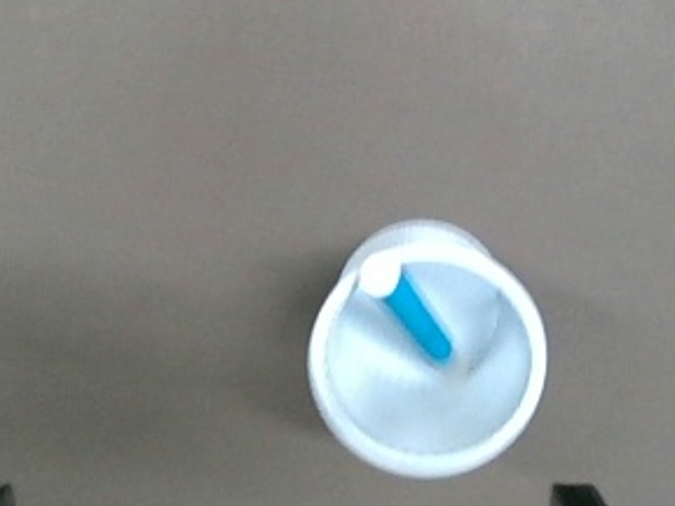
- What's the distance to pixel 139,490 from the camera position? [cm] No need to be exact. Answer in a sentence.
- The estimated depth of pixel 139,490 from the camera is 47 centimeters.
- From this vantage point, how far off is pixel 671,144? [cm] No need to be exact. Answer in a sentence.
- The distance from the camera to pixel 671,144 is 43 centimeters.
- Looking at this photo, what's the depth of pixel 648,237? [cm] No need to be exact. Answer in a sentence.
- Along the camera's viewing axis, pixel 648,237 is 44 centimeters out.
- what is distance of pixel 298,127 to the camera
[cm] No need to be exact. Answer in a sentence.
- From the viewpoint of this photo, pixel 298,127 is 43 centimeters away.
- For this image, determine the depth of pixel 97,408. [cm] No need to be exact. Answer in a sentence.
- The distance between the lens and pixel 97,408 is 46 centimeters.
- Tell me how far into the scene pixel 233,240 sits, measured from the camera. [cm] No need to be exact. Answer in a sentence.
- The range from the camera to pixel 233,240 is 44 centimeters.
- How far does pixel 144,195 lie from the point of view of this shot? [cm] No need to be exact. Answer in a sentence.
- From where the picture was taken, pixel 144,195 is about 44 centimeters away.
